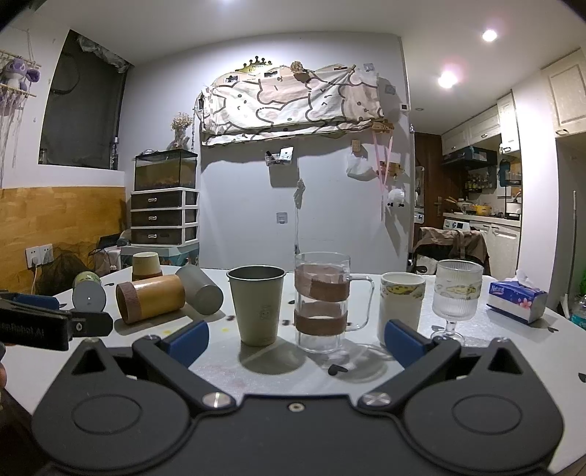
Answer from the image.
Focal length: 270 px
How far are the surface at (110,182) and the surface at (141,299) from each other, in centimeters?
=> Measured in 3D, the distance from the surface at (110,182) to the surface at (141,299) is 130.7 centimeters.
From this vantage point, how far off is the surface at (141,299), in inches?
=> The surface at (141,299) lies at roughly 15.2 inches from the camera.
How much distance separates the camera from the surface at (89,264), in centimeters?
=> Seen from the camera, the surface at (89,264) lies at a depth of 109.9 centimeters.
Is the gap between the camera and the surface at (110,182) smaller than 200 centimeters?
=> yes
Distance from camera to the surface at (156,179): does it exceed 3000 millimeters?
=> no
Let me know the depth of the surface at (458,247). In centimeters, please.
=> The distance from the camera to the surface at (458,247) is 120.7 centimeters.
